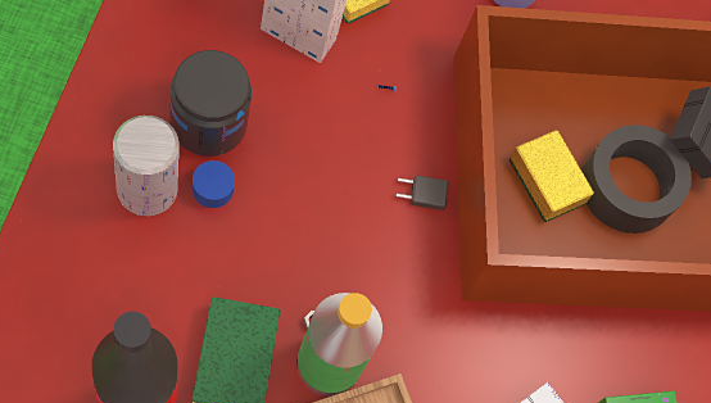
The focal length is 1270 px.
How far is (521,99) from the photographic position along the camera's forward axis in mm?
1496

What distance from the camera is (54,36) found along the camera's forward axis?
2161mm

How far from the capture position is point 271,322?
132.4 cm

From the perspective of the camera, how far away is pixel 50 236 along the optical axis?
1354mm

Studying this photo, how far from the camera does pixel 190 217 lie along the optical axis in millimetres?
1385

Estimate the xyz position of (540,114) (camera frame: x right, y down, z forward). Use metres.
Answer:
(0.216, -0.101, 1.492)

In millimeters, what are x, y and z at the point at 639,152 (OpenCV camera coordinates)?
(326, -57, 1470)

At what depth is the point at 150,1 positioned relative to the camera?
147.8 cm

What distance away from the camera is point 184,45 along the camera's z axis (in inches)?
57.59

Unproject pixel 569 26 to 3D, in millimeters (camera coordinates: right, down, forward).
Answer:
(236, -194, 1417)

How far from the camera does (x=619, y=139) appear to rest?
1439 mm

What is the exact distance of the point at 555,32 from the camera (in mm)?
1430
